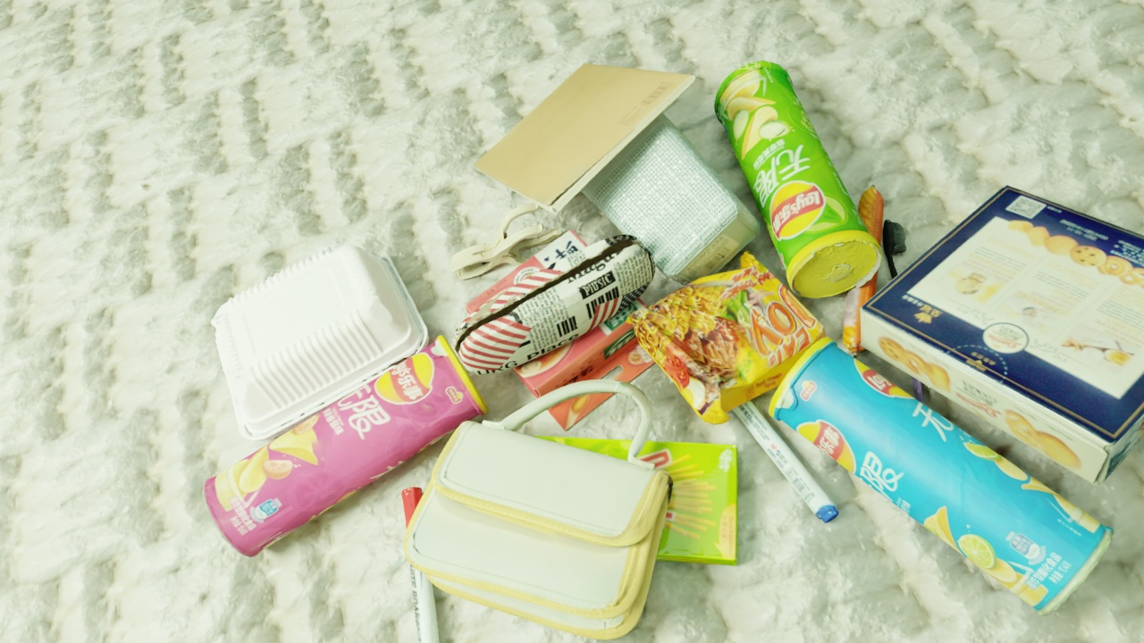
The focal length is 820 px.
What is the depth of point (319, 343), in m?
0.661
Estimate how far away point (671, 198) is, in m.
0.621
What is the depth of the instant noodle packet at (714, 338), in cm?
62.7
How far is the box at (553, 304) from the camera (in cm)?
61.6
